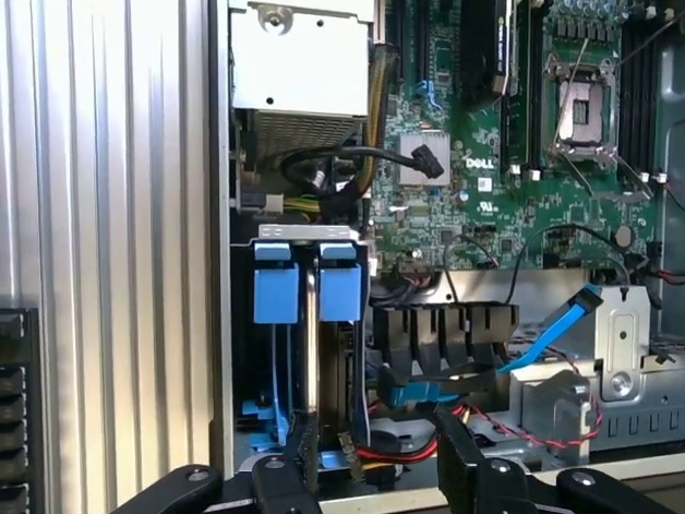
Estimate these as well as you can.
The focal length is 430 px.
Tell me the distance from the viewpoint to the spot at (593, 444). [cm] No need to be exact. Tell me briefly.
31 cm.
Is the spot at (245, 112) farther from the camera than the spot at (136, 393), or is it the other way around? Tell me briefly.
Probably the spot at (136, 393).
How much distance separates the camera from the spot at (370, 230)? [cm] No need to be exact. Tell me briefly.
It's about 36 cm away.
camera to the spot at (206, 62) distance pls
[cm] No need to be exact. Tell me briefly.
The spot at (206, 62) sits about 35 cm away.
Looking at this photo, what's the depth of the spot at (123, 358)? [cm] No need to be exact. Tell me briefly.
Roughly 34 cm from the viewpoint.
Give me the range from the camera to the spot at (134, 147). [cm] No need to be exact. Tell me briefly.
The camera is 34 cm from the spot at (134, 147).
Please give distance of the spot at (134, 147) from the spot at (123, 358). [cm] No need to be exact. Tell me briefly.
I'd say 17 cm.
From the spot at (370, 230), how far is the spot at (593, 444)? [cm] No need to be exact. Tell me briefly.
Somewhere around 23 cm.
